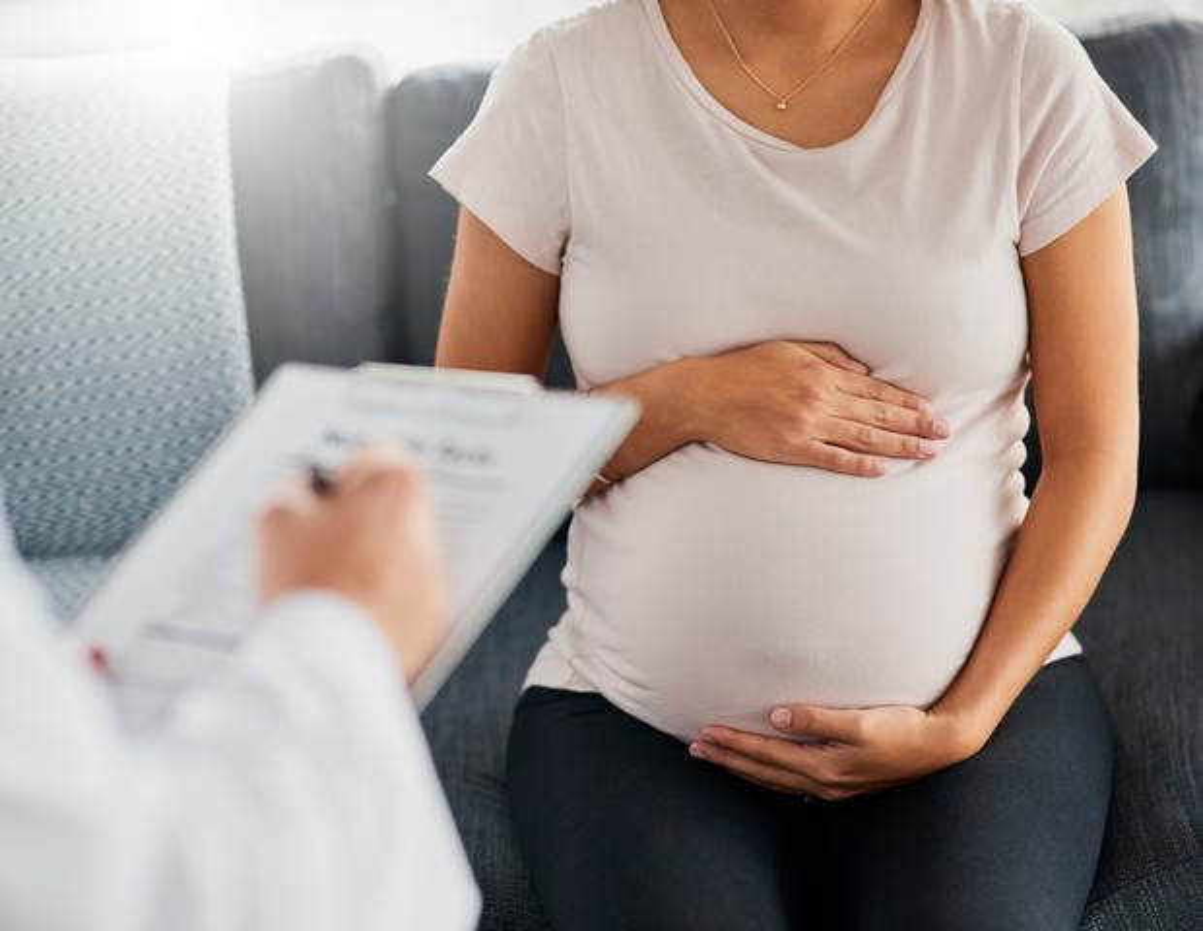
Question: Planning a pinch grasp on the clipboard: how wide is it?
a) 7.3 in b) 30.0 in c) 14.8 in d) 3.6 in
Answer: a)

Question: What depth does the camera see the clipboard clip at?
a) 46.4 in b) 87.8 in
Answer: a)

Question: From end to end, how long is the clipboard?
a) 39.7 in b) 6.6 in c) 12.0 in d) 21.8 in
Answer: c)

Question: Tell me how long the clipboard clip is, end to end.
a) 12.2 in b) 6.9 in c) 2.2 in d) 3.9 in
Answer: d)

